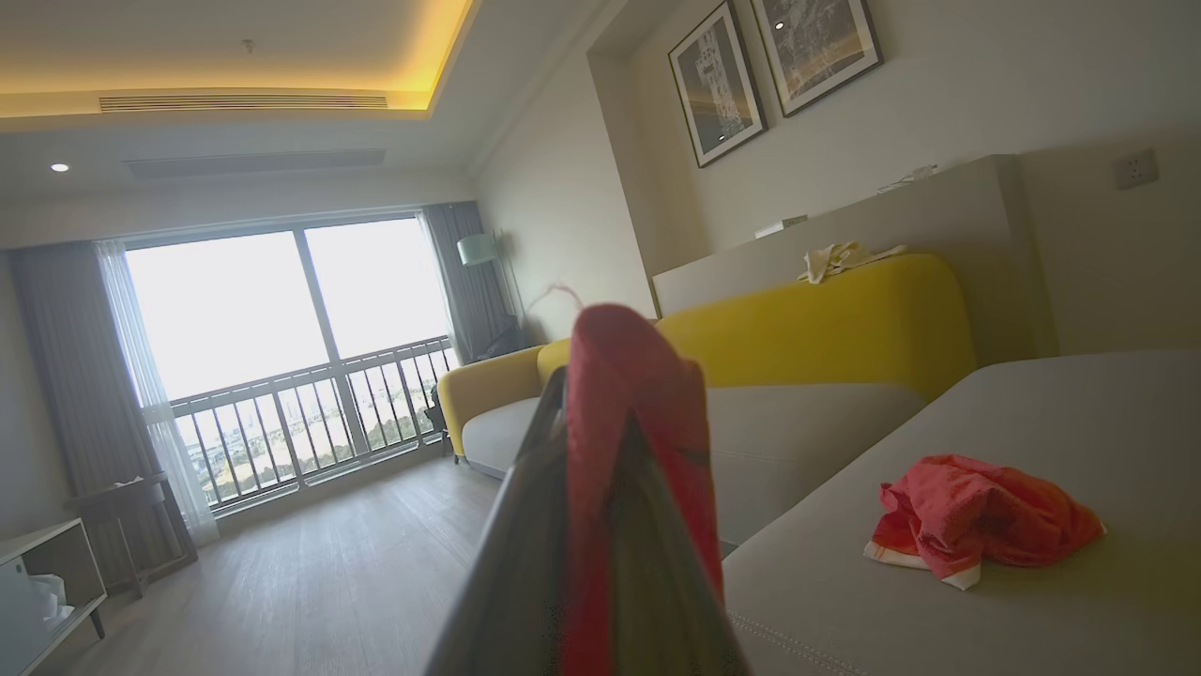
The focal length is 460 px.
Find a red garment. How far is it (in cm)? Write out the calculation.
Pixel: (973, 510)
Opposite edges: (978, 564), (1002, 467)
Apparent size = sqrt((1002 - 978)**2 + (564 - 467)**2) = 100 px
True size ~ 10.0 cm
Depth = focal length * true size / apparent size = 460 * 10.0 / 100 = 46.0 cm
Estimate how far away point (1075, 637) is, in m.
0.339
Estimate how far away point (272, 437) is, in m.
2.955
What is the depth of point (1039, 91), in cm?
120.2
